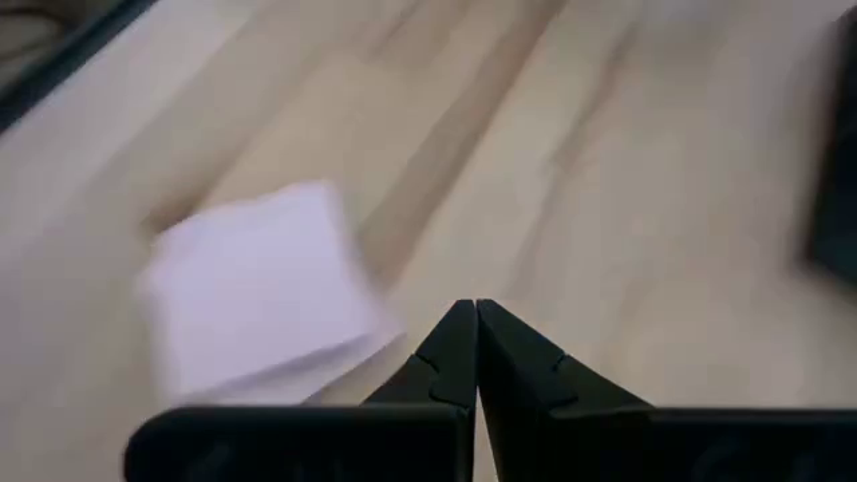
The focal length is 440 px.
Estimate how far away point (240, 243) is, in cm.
19.4
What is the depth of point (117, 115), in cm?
21.1
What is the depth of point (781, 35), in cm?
28.0
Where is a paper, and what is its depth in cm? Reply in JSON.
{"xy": [272, 319], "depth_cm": 18.1}
